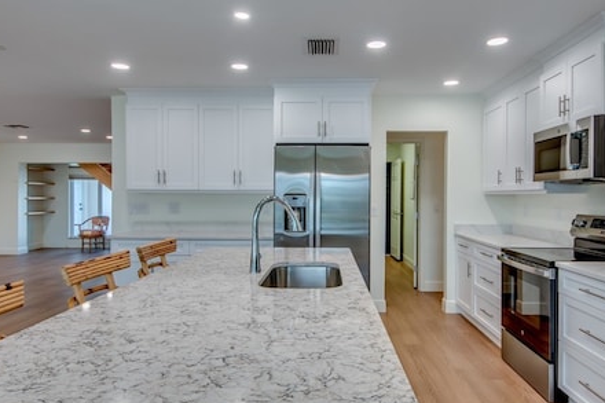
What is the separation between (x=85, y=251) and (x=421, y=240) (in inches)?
322

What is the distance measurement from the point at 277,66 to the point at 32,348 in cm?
323

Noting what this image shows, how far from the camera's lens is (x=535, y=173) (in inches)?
131

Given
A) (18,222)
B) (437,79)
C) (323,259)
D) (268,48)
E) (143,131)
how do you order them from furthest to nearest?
(18,222), (143,131), (437,79), (268,48), (323,259)

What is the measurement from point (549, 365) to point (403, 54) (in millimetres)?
2475

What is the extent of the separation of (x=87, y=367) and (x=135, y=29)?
109 inches

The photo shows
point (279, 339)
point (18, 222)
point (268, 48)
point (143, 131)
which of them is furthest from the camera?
point (18, 222)

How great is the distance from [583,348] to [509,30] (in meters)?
2.11

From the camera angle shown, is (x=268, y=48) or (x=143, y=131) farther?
(x=143, y=131)

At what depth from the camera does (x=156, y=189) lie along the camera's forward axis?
4826mm

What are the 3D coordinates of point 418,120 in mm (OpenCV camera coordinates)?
(1306, -900, 4741)

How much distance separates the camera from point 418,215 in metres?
5.85

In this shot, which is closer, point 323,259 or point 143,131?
point 323,259

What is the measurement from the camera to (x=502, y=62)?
140 inches

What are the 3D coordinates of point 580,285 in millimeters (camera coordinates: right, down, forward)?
(1583, 477, 2307)

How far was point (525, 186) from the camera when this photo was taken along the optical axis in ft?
11.8

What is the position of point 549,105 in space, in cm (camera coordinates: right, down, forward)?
(191, -74, 320)

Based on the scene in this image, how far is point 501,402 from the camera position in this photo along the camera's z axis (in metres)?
2.61

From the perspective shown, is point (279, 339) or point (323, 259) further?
point (323, 259)

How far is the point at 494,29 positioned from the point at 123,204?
13.7 ft

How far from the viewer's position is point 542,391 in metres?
2.64

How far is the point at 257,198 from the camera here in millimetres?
5205

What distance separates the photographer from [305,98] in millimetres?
4371
